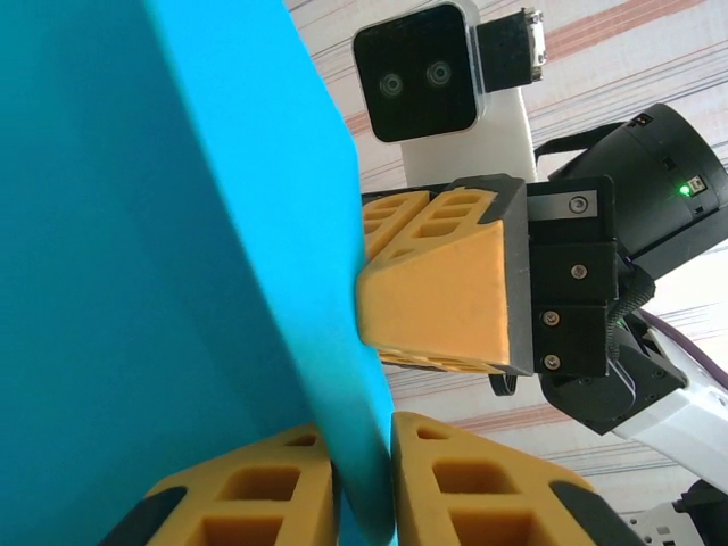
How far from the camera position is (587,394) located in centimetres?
23.0

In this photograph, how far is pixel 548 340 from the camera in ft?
0.489

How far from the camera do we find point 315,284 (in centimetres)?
7.3

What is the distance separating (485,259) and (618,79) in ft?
1.990

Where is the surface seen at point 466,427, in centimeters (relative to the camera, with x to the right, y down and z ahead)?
(18.0, 26.3, 74.1)

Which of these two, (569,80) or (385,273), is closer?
(385,273)

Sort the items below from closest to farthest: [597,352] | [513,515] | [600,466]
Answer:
[513,515], [597,352], [600,466]

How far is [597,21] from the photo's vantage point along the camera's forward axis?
55.4 cm

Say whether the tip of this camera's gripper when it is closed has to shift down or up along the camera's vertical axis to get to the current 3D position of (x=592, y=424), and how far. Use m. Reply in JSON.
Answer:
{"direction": "down", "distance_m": 0.053}

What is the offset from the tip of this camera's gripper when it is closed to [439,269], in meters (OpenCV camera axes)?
(0.017, -0.034, 0.002)

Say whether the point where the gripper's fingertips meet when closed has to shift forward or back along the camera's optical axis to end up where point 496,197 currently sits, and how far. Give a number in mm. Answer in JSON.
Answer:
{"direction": "forward", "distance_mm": 27}

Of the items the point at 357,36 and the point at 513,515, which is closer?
the point at 513,515

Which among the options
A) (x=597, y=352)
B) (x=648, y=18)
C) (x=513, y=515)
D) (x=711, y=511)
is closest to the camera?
(x=513, y=515)

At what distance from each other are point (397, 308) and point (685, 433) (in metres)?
0.263

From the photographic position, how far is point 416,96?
0.156m

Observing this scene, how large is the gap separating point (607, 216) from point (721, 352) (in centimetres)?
57.7

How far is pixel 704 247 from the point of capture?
0.210m

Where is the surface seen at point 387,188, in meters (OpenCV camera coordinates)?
(0.042, -0.123, 0.669)

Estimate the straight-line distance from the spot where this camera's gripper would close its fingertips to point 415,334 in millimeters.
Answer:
23

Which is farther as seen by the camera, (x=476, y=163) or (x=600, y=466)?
(x=600, y=466)

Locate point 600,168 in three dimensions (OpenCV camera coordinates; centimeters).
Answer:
(11.2, -4.7, 20.5)

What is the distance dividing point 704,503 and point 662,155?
1.050 feet

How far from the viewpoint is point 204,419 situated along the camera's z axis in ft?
0.312

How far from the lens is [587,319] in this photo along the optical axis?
14.4cm

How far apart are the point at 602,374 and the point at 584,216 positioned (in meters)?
0.053

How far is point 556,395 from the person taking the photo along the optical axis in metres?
0.237
